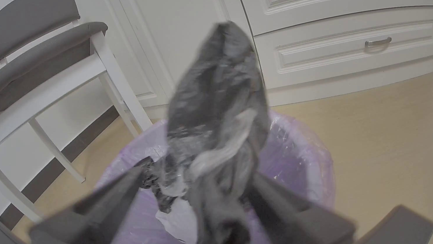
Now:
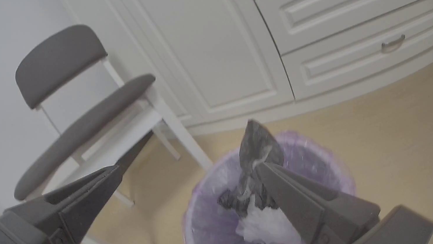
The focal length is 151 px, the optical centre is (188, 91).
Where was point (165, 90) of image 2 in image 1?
[132, 61]
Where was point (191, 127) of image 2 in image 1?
[154, 108]
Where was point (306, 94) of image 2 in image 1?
[277, 84]
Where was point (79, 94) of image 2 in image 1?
hidden
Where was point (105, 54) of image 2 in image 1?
[78, 17]
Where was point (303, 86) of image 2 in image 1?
[275, 74]
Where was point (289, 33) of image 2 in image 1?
[265, 13]
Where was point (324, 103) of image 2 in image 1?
[296, 97]
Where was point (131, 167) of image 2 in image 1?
[92, 144]
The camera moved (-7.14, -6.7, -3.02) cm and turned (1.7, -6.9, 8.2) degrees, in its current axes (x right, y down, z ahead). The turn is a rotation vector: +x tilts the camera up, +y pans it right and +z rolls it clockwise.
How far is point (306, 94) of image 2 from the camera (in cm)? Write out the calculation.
In image 1: (277, 84)
Lens distortion: too large to triangulate
Depth ~ 44.7 cm
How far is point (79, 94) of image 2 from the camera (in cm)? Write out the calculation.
In image 1: hidden, so can't triangulate
Depth ~ 82.8 cm
